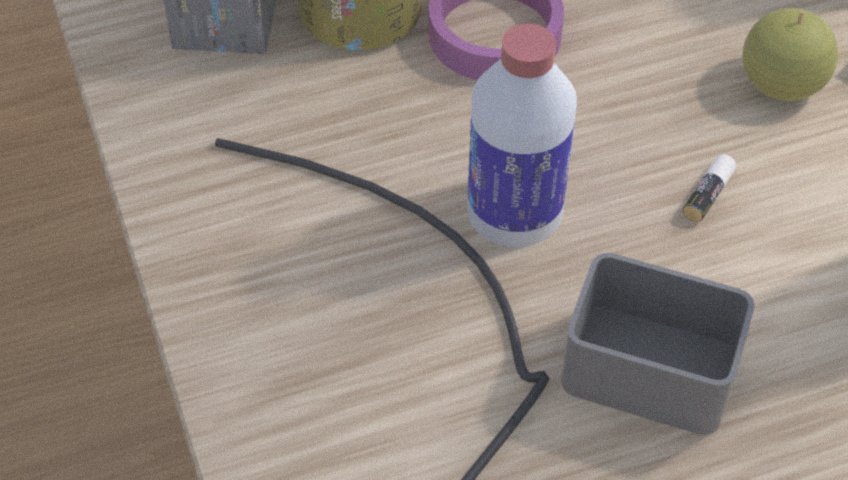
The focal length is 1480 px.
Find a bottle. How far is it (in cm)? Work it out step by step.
Location: (520, 141)
Endpoints: (470, 132), (572, 138)
Size in pixels = √((572 − 470)² + (138 − 132)²) = 102 px
Physical size ≈ 5.9 cm
Distance = focal length × physical size ÷ size in pixels = 1480 × 5.9 ÷ 102 = 85.6 cm
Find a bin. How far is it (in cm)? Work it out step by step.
Location: (658, 333)
Endpoints: (634, 414), (675, 271)
Size in pixels = √((675 − 634)² + (414 − 271)²) = 149 px
Physical size ≈ 8.5 cm
Distance = focal length × physical size ÷ size in pixels = 1480 × 8.5 ÷ 149 = 84.4 cm
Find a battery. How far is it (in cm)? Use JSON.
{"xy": [709, 188], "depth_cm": 93.1}
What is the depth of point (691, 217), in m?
0.931
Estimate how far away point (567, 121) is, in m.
0.847
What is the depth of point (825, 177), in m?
0.956
